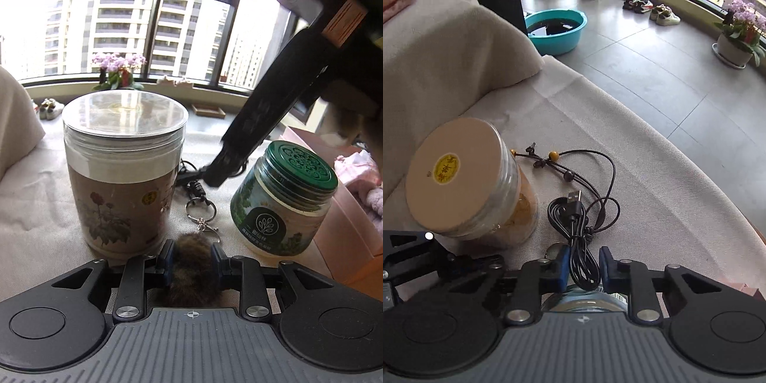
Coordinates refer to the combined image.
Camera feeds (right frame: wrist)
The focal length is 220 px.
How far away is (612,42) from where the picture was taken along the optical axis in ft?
3.53

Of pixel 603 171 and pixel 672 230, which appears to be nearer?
pixel 672 230

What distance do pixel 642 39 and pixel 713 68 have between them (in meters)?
0.48

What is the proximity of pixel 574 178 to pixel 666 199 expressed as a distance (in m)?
0.09

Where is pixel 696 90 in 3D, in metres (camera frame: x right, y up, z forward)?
(0.629, 0.534, 0.930)

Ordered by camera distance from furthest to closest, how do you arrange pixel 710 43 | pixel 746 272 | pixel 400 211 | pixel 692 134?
pixel 710 43, pixel 692 134, pixel 400 211, pixel 746 272

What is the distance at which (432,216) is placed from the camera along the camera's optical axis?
0.10 m

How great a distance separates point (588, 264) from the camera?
12.9 centimetres

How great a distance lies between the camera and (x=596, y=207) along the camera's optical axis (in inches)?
7.95

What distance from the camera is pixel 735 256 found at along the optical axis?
6.95 inches

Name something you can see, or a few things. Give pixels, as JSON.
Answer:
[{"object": "beaded cord", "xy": [563, 168]}, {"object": "coiled black USB cable", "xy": [578, 224]}]

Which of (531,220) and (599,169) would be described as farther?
(599,169)

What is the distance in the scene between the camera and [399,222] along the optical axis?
20.8 centimetres

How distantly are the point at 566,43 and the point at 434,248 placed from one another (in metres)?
1.13

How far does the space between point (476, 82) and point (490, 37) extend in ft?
0.21

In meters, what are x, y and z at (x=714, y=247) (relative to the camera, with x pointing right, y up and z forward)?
(0.140, -0.055, 0.183)

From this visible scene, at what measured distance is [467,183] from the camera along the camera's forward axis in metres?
0.11

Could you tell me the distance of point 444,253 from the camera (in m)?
0.15
